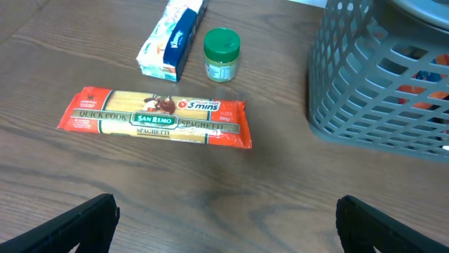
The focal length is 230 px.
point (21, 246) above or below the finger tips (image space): below
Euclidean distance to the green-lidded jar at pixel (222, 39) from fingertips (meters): 0.363
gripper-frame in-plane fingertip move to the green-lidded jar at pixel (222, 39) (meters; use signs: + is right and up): (-0.008, 0.032)
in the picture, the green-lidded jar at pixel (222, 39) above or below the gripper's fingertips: above
